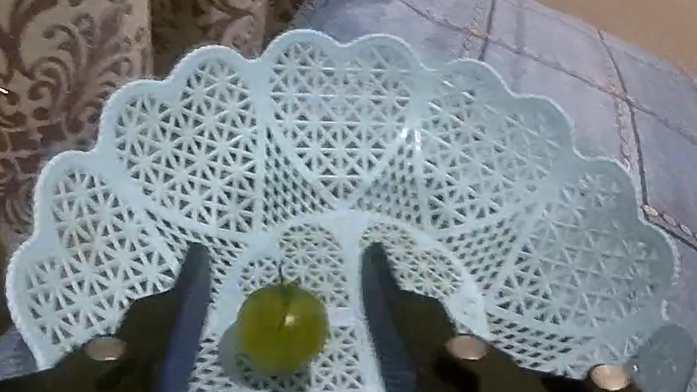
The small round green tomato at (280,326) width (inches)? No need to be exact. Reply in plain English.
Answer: Side to side, the width of the small round green tomato at (280,326) is about 1 inch.
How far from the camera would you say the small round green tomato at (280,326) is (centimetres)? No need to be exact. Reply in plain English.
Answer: The camera is separated from the small round green tomato at (280,326) by 13 centimetres.
